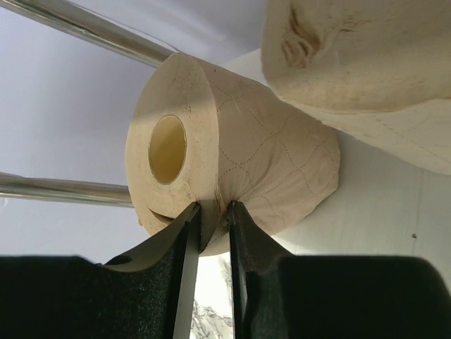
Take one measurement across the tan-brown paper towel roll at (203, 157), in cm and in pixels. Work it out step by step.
Physical span ≈ 14.1 cm
Edge pixels: (130, 129), (319, 202)
Span in pixels = √((319 − 130)² + (202 − 129)²) = 203 px
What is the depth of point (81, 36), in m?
0.263
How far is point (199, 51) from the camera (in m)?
0.387
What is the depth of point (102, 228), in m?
0.424
